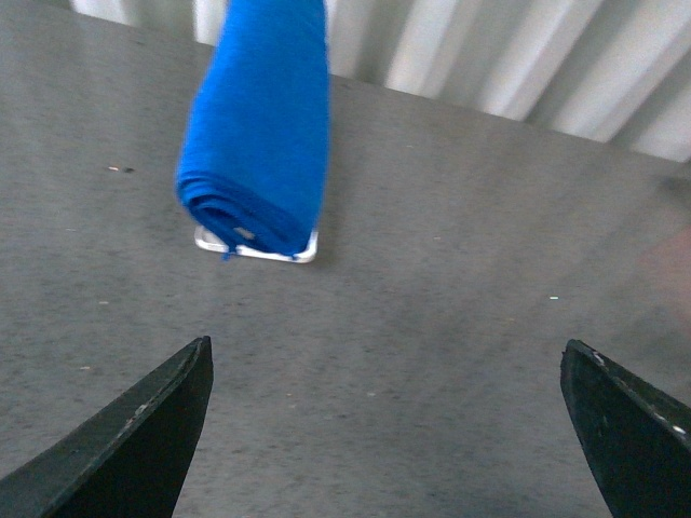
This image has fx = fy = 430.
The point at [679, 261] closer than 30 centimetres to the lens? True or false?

False

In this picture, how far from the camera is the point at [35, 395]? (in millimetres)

The point at [35, 395] sits about 298 millimetres away.

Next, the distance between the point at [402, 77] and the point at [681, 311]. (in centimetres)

Roughly 50 centimetres in a straight line.

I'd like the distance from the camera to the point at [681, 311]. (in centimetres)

Looks like 53 centimetres.

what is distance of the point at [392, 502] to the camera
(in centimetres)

The point at [392, 502] sits about 31 centimetres away.

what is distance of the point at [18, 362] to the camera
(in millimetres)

310 millimetres from the camera.

